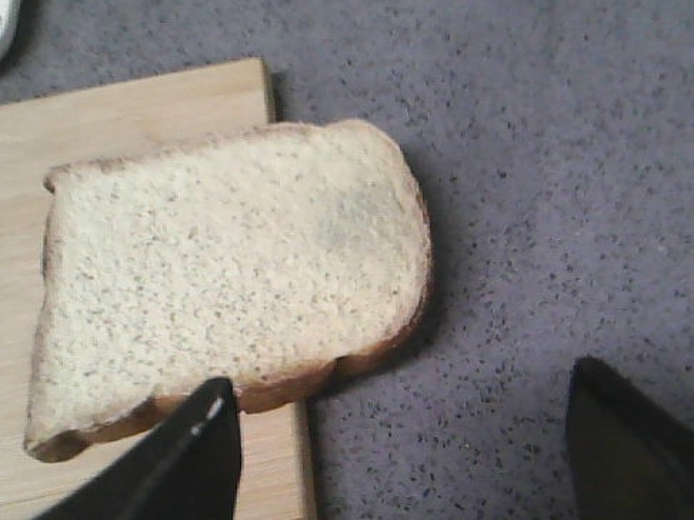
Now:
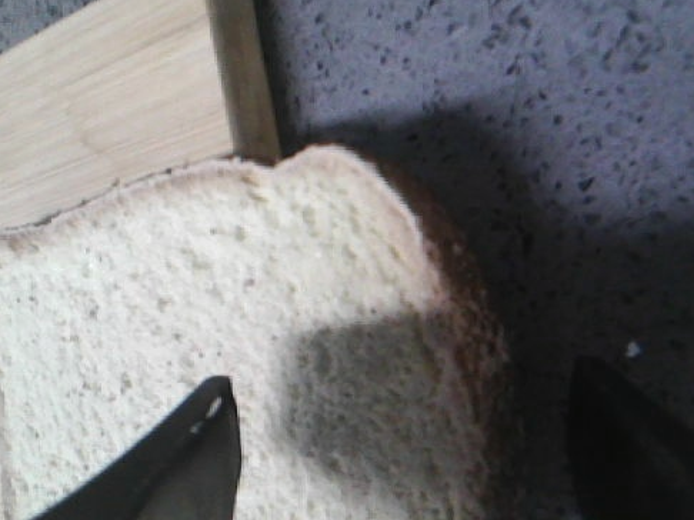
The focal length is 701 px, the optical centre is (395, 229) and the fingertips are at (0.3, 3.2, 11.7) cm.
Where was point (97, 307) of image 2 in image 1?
[176, 196]
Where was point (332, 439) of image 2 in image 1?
[343, 242]
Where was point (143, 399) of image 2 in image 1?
[207, 239]
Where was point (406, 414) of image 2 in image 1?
[387, 226]
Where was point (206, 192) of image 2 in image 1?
[278, 137]
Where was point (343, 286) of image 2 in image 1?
[356, 175]
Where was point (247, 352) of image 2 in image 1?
[292, 207]
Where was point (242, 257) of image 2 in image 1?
[295, 165]
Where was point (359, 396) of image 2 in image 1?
[361, 221]
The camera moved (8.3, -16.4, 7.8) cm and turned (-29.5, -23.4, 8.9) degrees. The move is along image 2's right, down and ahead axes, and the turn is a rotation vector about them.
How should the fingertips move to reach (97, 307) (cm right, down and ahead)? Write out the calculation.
Match in image 1: (176, 196)
Lens distortion: small
With the camera's turn undone = (176, 196) rotated by (29.5, 23.4, -8.9) degrees = (429, -187)
Disparity in y = -187 - 307 = -494 px
Pixels from centre = -187 - 229 = -416 px
Depth = (focal length * move down - pixels from centre * move ahead) / disparity = (701 * (-16.4) - (-416) * 7.8) / (-494) = (-11496.4 - (-3244.8)) / (-494) = -8251.6 / (-494) = 16.7 cm
Right of the camera = (x - centre x) * depth / focal length = (97 - 395) * 16.7 / 701 = -7.1 cm
Down from the camera = (y - centre y) * depth / focal length = (307 - 229) * 16.7 / 701 = 1.9 cm
From the fingertips = (right, down, depth) - fingertips = (-7.1, 1.9, 16.7) - (0.3, 3.2, 11.7) = (-7.4, -1.3, 5.0) cm
Between the fingers? no
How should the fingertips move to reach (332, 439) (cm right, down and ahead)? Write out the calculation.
Match in image 1: (343, 242)
Lens distortion: small
With the camera's turn undone = (343, 242) rotated by (29.5, 23.4, -8.9) degrees = (628, -183)
Disparity in y = -183 - 439 = -622 px
Pixels from centre = -183 - 229 = -412 px
Depth = (focal length * move down - pixels from centre * move ahead) / disparity = (701 * (-16.4) - (-412) * 7.8) / (-622) = (-11496.4 - (-3213.6)) / (-622) = -8282.8 / (-622) = 13.3 cm
Right of the camera = (x - centre x) * depth / focal length = (332 - 395) * 13.3 / 701 = -1.2 cm
Down from the camera = (y - centre y) * depth / focal length = (439 - 229) * 13.3 / 701 = 4.0 cm
From the fingertips = (right, down, depth) - fingertips = (-1.2, 4.0, 13.3) - (0.3, 3.2, 11.7) = (-1.5, 0.8, 1.6) cm
Between the fingers? maybe
